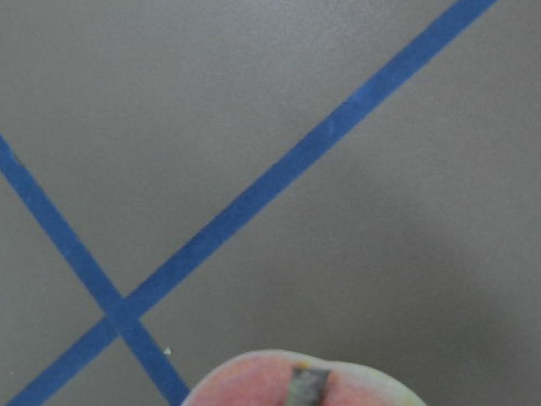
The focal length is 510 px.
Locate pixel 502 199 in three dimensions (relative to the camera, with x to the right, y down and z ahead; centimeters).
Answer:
(8.0, -0.1, 17.6)

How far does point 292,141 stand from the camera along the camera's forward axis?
0.19 meters

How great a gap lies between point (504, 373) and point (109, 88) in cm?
18.4

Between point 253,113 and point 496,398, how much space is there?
132mm

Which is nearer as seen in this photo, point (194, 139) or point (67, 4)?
point (194, 139)

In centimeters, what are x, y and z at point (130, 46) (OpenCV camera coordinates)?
(-5.9, -6.6, 21.4)

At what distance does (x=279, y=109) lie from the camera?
19.7 cm

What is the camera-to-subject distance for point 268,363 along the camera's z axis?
138 mm

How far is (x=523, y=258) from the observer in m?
0.17

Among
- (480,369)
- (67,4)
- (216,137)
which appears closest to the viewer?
(480,369)

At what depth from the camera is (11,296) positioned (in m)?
0.21

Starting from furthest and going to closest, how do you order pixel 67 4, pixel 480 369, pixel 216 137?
pixel 67 4 > pixel 216 137 > pixel 480 369

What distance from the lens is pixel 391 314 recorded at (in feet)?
0.59

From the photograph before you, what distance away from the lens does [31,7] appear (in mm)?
227

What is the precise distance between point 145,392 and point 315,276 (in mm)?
79

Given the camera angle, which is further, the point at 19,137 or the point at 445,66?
the point at 19,137

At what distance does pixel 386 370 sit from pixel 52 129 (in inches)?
6.53

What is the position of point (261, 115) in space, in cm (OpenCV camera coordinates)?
(-0.4, -3.4, 19.8)

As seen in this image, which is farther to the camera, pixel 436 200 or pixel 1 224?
pixel 1 224

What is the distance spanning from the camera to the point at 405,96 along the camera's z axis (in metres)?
0.19

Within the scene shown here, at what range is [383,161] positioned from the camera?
186 mm

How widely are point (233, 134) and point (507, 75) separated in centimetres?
10.1
